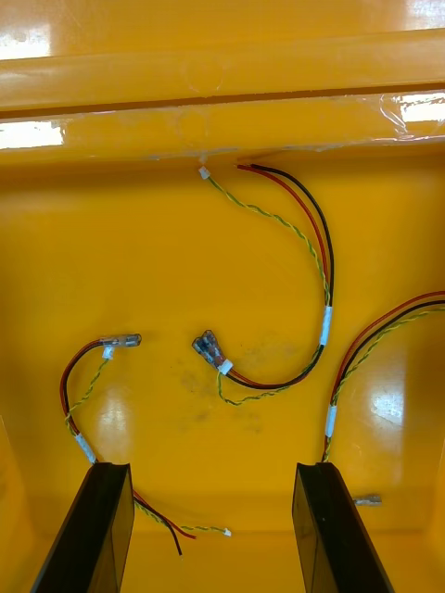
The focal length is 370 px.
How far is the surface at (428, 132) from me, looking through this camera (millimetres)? 123
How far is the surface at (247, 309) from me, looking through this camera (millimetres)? 215
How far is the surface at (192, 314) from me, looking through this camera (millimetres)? 217
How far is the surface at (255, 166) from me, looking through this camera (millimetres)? 187
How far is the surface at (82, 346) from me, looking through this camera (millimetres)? 225
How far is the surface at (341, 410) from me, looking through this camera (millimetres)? 237
